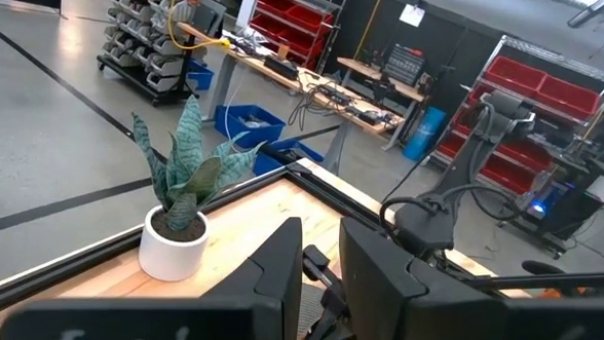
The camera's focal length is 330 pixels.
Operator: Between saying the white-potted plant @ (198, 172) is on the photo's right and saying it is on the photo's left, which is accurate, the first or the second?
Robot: The second
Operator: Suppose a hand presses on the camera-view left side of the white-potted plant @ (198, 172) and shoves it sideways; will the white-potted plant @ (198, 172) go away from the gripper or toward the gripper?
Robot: Toward the gripper
